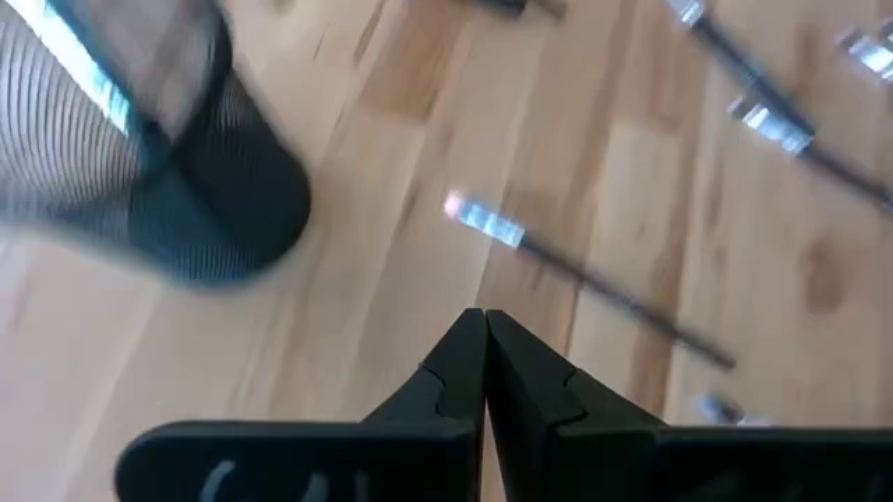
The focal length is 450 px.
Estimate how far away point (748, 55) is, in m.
0.237
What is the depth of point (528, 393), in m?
0.068
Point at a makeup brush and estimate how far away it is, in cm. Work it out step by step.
Position in the image: (466, 211)
Edges: (445, 199), (734, 360)
Size in the image = √((734 - 445)² + (360 - 199)²) = 331 px
Physical size ≈ 14.4 cm
Depth = focal length · physical size / size in the image = 450 · 14.4 / 331 = 19.6 cm
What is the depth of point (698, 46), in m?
0.238
